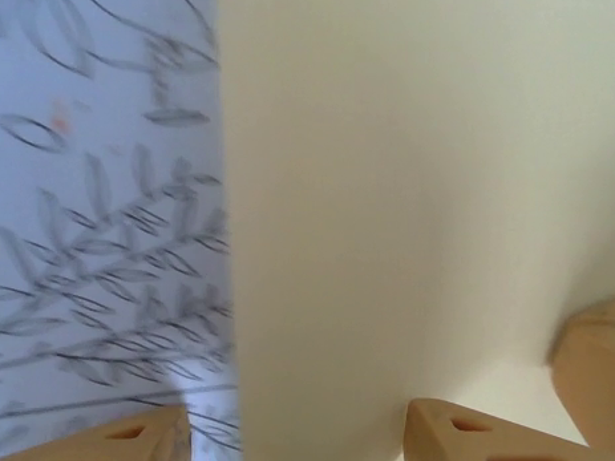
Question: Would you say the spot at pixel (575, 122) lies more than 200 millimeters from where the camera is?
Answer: no

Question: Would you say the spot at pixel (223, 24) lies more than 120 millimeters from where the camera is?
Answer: no

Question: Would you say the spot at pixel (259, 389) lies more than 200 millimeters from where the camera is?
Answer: no

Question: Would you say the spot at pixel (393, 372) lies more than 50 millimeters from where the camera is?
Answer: yes

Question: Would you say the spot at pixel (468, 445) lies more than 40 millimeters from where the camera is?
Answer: yes

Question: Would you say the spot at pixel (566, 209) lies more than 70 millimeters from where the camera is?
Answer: yes

